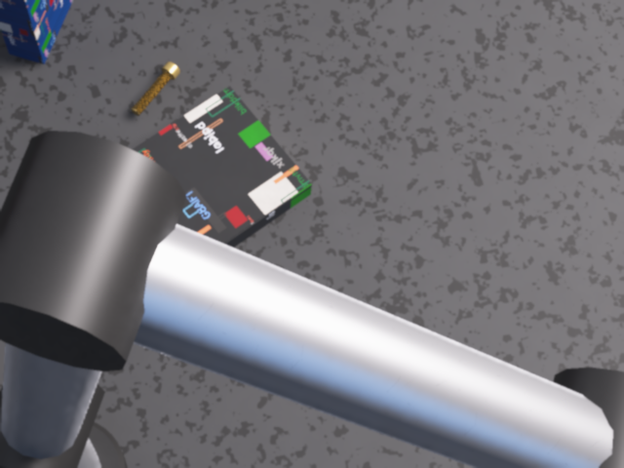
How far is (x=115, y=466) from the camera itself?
3.387ft

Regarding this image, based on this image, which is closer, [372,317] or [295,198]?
[372,317]

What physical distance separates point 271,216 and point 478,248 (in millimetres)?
188

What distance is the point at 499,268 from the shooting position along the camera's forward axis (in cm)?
114.9

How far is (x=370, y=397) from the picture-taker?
0.571 meters

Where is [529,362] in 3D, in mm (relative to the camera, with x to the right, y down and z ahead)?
(189, 111, 1117)

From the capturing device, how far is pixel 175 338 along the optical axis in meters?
0.528

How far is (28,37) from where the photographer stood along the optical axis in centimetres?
116.7

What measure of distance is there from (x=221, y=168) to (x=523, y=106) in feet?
0.962

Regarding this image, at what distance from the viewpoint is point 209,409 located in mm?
1089

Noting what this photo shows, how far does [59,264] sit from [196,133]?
68.2cm

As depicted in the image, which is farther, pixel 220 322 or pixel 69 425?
pixel 69 425

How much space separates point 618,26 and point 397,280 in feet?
1.139

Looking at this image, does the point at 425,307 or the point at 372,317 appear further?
the point at 425,307

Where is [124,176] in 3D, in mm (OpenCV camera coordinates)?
(-74, -22, 506)

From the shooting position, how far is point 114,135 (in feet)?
3.883

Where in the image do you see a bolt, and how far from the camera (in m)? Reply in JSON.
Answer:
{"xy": [156, 87], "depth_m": 1.190}

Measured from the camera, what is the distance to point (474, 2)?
4.114 feet
